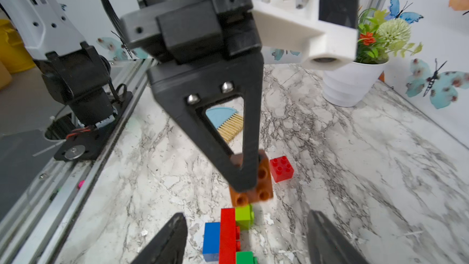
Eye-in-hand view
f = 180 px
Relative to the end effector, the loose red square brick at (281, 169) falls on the right.
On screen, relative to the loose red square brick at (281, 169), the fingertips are lower.
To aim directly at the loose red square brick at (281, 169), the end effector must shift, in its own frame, down.
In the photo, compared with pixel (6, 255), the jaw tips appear higher.
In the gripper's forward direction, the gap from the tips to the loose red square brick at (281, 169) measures 169mm.
